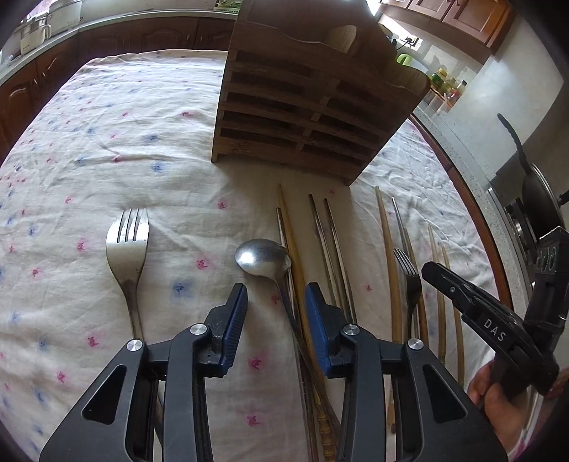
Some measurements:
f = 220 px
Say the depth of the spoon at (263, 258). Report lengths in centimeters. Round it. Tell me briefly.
The range from the camera to the spoon at (263, 258) is 14 cm.
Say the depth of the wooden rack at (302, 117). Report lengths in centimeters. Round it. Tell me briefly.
The range from the camera to the wooden rack at (302, 117) is 14 cm.
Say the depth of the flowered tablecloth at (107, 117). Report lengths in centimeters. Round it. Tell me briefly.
The range from the camera to the flowered tablecloth at (107, 117) is 16 cm.
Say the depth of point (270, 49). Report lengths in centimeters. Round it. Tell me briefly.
The range from the camera to point (270, 49) is 10 cm.
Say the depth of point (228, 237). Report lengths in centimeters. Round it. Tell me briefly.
The range from the camera to point (228, 237) is 14 cm.
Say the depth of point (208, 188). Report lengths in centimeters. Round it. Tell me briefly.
The range from the camera to point (208, 188) is 16 cm.
